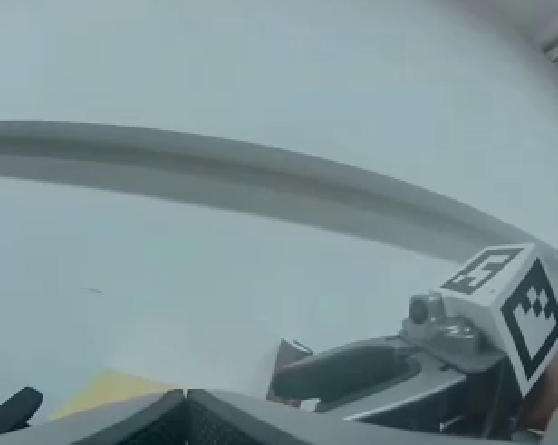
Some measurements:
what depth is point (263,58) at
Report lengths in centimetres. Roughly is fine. about 88 cm
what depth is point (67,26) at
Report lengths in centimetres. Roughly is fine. about 74 cm
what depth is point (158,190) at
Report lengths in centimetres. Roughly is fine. about 83 cm
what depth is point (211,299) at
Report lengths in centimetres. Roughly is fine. about 80 cm
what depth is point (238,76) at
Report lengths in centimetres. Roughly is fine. about 84 cm
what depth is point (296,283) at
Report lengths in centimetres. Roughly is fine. about 89 cm
